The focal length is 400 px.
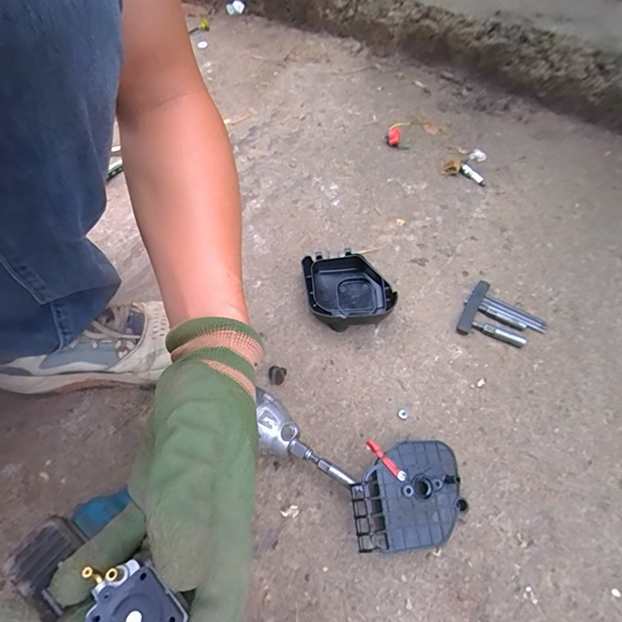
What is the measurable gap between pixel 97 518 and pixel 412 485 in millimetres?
280

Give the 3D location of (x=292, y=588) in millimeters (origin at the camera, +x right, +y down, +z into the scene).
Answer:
(-17, 253, 366)

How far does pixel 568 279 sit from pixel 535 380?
0.545ft

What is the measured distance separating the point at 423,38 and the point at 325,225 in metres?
0.56

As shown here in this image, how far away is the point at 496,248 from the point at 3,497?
67.4cm

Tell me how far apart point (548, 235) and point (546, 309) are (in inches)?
5.21

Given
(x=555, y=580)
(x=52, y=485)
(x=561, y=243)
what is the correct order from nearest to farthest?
(x=555, y=580) → (x=52, y=485) → (x=561, y=243)

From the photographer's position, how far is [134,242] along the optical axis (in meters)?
0.65

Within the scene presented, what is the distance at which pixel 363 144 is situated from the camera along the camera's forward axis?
2.440ft

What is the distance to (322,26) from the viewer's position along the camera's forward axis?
981 mm

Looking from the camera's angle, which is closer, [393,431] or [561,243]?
[393,431]

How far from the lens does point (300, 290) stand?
1.824 ft

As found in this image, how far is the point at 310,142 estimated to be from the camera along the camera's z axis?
0.77 metres

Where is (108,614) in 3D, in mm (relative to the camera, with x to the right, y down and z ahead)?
(-84, 127, 167)

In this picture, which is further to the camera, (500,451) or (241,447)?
(500,451)

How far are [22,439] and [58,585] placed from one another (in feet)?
1.13

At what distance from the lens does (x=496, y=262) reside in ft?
1.87

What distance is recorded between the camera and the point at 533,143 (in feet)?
2.33

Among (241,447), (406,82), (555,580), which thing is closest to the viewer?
(241,447)

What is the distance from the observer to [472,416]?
1.462ft

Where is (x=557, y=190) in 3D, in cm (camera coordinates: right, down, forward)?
(39.1, -19.2, 63.8)

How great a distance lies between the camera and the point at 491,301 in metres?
0.53

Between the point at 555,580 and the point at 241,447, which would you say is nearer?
the point at 241,447
